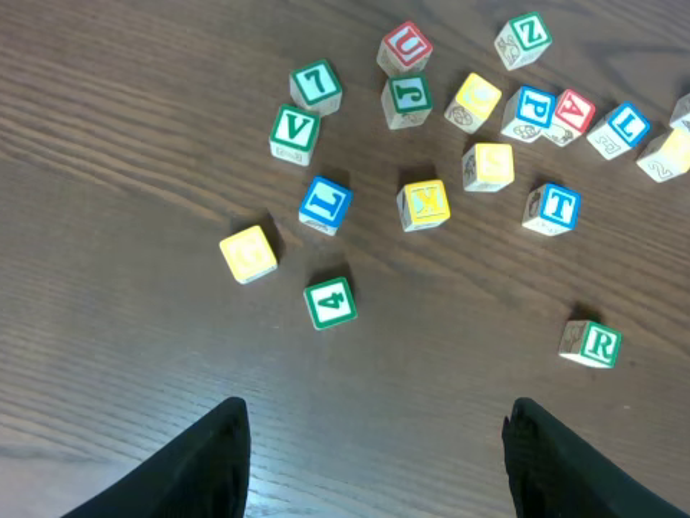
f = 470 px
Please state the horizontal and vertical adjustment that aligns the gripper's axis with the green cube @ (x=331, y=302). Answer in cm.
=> 2.9 to the left; 9.8 down
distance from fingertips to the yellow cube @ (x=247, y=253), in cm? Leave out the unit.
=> 24.4
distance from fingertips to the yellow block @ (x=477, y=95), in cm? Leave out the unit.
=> 32.5
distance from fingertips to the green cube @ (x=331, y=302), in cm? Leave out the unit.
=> 23.2
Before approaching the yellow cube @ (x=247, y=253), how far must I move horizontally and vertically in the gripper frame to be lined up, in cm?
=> 8.6 to the left; 6.5 down
